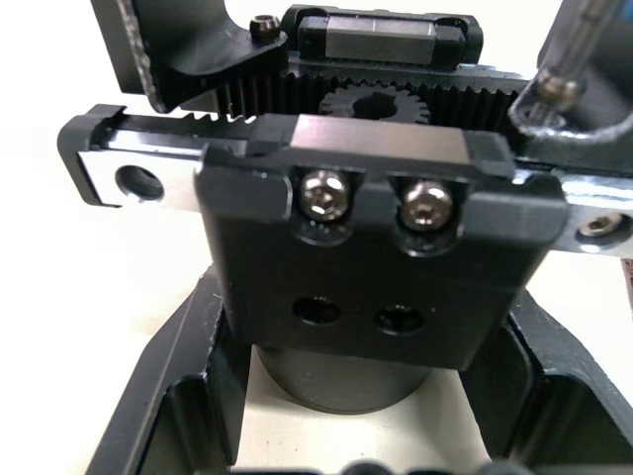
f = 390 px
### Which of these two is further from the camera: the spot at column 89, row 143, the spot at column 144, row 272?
The spot at column 144, row 272.

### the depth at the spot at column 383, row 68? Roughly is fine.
Approximately 7 centimeters.

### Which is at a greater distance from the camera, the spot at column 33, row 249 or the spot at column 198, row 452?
The spot at column 33, row 249.

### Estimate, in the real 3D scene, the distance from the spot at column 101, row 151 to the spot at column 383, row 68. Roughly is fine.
Approximately 5 centimeters.

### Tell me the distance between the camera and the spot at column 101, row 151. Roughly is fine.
Approximately 6 centimeters.

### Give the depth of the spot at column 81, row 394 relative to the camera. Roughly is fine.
Approximately 9 centimeters.

